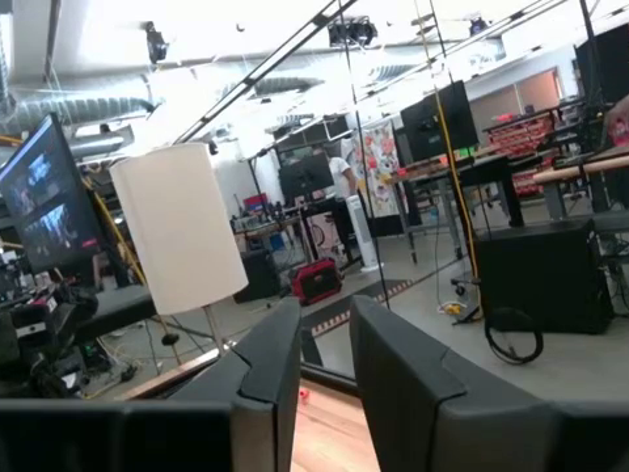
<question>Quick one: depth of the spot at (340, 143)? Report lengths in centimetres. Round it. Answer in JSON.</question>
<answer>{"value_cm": 505}</answer>
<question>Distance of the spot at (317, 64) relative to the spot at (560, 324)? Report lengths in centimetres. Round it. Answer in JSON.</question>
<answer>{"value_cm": 400}</answer>
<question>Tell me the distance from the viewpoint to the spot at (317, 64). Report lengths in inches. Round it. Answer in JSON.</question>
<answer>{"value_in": 200}</answer>
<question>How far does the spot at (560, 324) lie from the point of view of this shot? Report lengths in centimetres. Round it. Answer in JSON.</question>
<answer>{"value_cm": 216}</answer>
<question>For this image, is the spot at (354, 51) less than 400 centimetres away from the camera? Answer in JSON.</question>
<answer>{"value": false}</answer>
